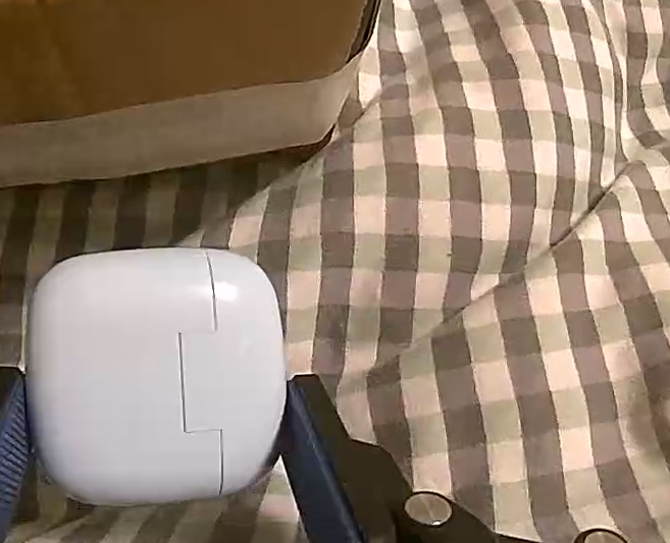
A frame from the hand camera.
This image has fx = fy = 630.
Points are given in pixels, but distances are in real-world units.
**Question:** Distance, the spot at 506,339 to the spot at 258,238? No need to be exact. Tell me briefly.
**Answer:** Around 7 cm.

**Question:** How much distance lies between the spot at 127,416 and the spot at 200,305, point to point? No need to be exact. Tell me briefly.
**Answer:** 2 cm or so.

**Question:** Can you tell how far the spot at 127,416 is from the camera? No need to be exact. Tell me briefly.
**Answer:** The depth is 10 cm.

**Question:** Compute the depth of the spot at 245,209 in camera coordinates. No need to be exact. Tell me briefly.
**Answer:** Estimated at 18 cm.

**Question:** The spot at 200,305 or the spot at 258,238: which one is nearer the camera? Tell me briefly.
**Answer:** Pretty sure it's the spot at 200,305.

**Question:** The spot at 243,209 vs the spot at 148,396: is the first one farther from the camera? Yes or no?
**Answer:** Yes.

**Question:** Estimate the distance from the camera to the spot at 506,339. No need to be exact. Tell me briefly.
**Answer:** Looks like 16 cm.

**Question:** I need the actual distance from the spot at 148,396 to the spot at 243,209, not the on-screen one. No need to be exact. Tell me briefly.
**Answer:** Estimated: 9 cm.

